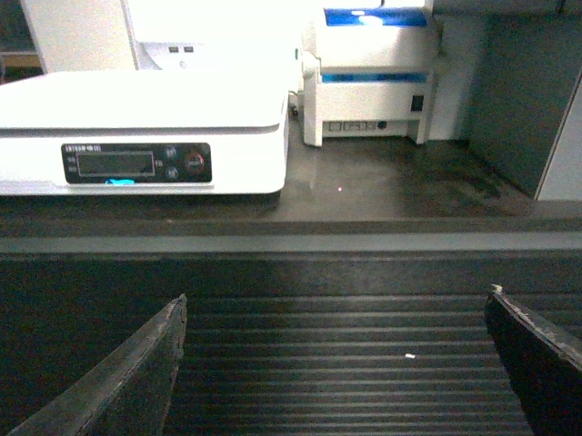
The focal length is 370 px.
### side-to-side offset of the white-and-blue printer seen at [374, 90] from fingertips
Right by 0.082 metres

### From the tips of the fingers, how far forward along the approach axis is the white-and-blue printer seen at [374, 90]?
0.416 metres

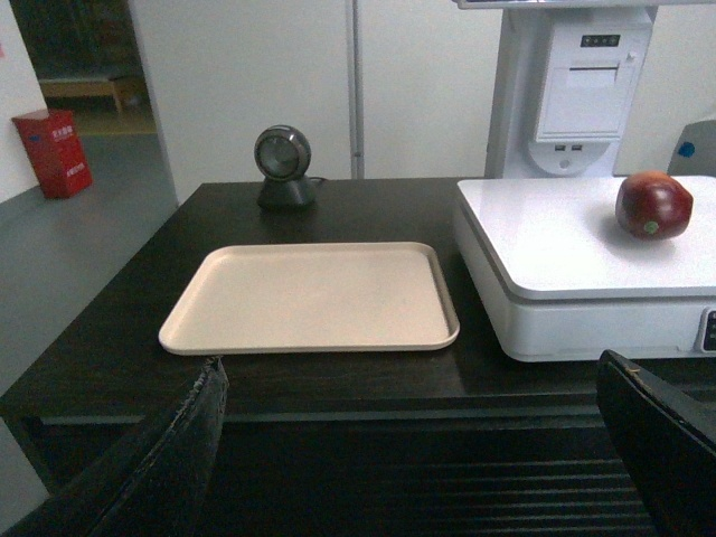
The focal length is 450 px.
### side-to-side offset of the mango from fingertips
Right by 0.249 metres

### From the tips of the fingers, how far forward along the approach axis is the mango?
0.303 metres

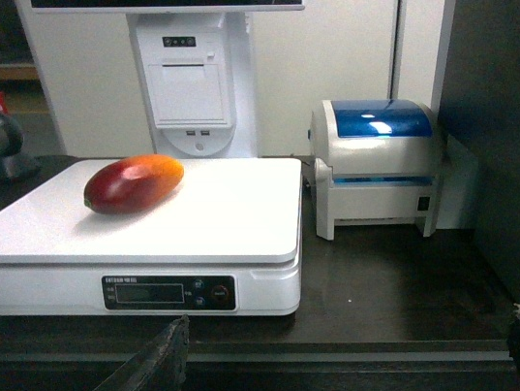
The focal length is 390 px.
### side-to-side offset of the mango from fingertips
Left by 0.198 metres

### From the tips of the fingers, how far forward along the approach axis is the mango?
0.312 metres

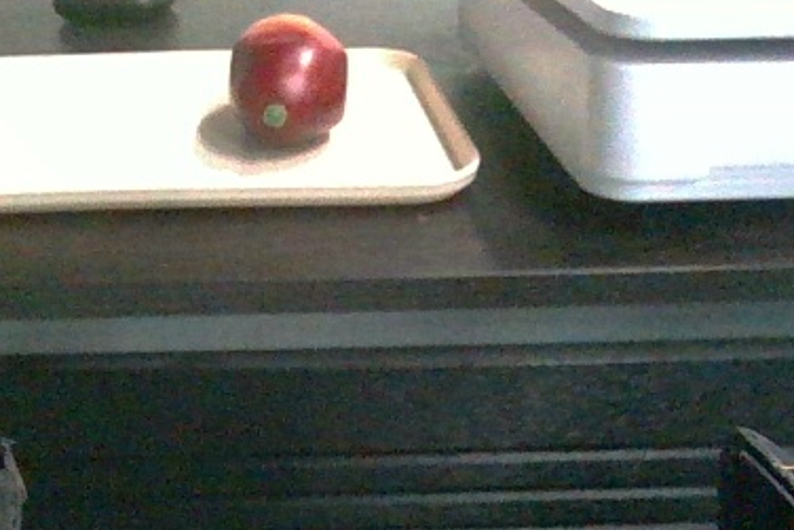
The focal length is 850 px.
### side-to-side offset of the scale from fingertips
Right by 0.147 metres

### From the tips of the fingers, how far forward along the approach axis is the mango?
0.319 metres

